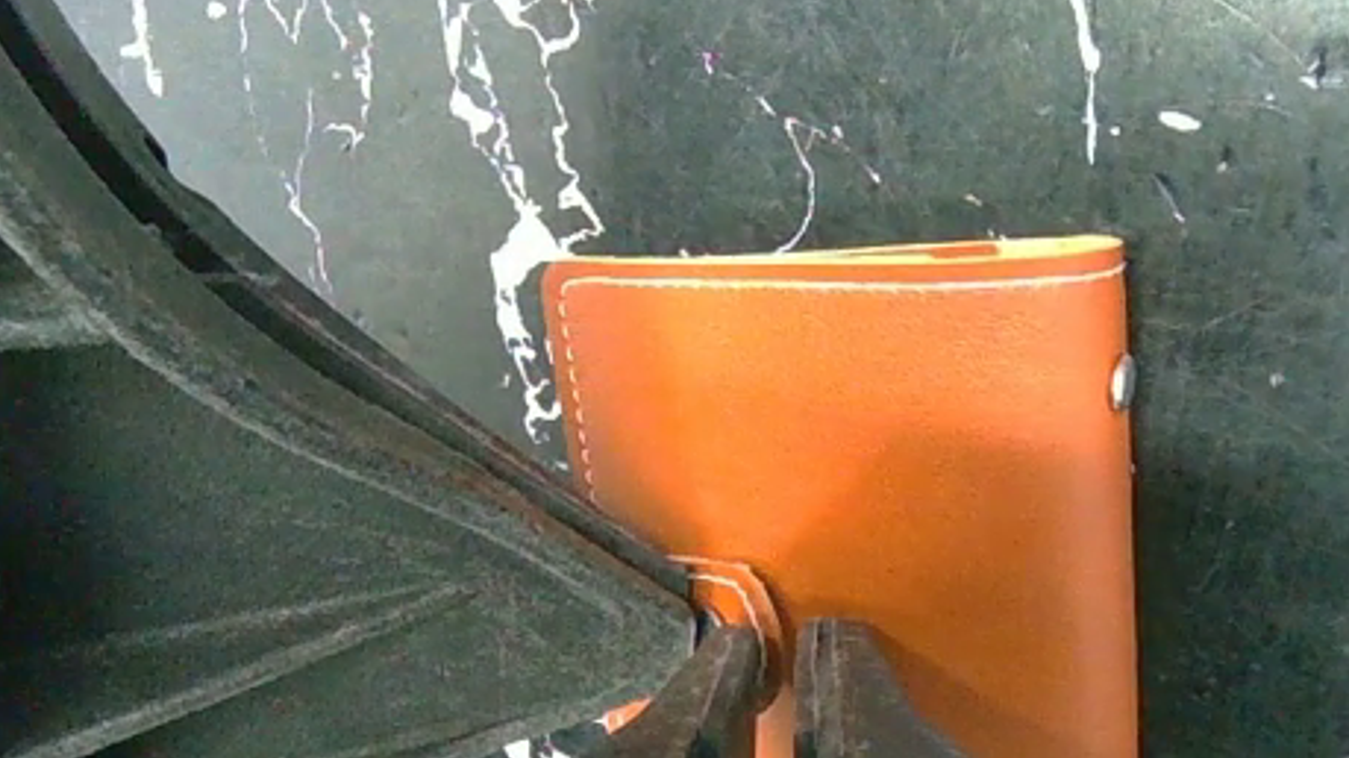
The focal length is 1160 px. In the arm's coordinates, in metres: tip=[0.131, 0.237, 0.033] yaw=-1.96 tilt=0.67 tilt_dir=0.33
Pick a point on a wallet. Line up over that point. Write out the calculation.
Wallet: pixel (880, 439)
Going straight down, the gripper lands at: (789, 629)
Offset right in the image ≈ 0.011 m
Offset up in the image ≈ 0.027 m
Image right, in the arm's axes = (cos(yaw), sin(yaw)) = (cos(-1.96), sin(-1.96)) = (-0.379, -0.925)
Image up, in the arm's axes = (-sin(yaw), cos(yaw)) = (0.925, -0.379)
Move = offset right × image right + offset up × image up = 0.011 × (-0.379, -0.925) + 0.027 × (0.925, -0.379) = (0.021, -0.020) m
New position = tip + move = (0.131, 0.237) + (0.021, -0.020) = (0.152, 0.217) m
Distance to move = √(0.021² + (-0.020)²) = 0.029 m
Lined up before the move (within 0.02 m)? 0.029 ≥ 0.02, so no
